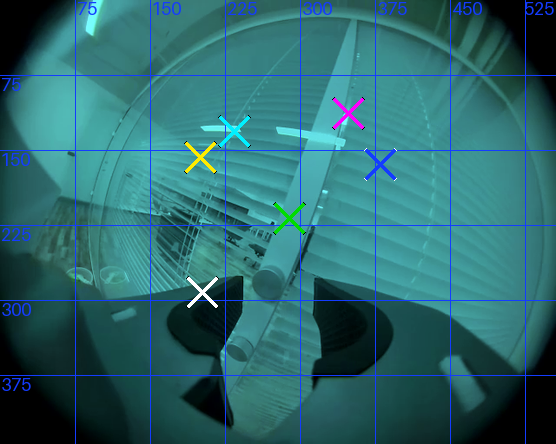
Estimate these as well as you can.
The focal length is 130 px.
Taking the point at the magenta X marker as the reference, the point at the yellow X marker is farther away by 8.1 cm.
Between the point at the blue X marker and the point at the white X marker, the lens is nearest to the point at the white X marker.
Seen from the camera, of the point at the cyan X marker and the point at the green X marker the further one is the point at the cyan X marker.
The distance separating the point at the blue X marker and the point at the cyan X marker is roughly 23.0 cm.
